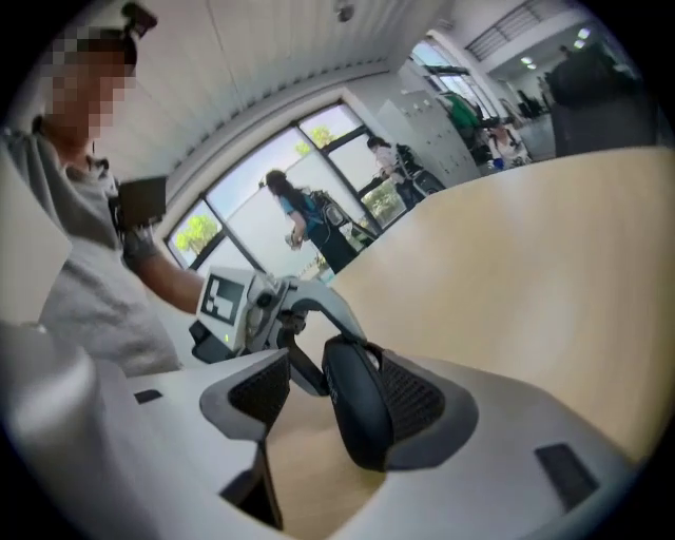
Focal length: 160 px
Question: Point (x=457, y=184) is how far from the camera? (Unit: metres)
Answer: 1.713

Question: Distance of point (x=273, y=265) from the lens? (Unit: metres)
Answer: 2.192

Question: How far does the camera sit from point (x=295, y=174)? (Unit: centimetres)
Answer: 203.7

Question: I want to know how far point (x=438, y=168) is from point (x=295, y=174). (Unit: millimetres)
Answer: 1941

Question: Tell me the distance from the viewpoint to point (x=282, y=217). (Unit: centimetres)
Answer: 211.4

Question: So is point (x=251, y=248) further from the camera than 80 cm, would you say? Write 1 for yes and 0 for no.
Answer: 1

